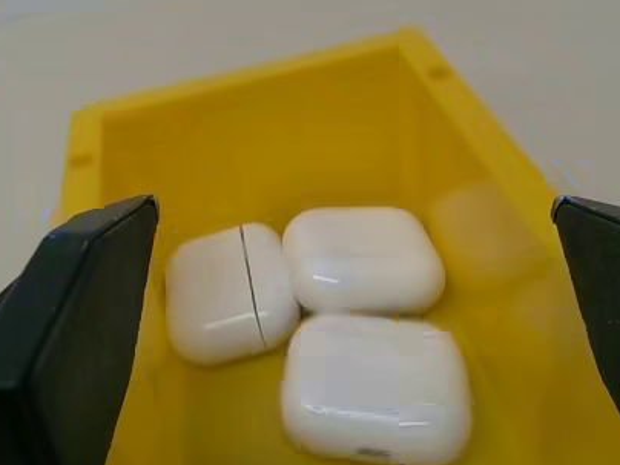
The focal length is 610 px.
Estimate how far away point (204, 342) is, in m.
0.187
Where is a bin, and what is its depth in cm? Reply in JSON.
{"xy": [370, 122], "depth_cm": 20.6}
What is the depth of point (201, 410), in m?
0.183
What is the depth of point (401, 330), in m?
0.174
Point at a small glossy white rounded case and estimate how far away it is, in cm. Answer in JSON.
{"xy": [373, 390], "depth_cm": 16.1}
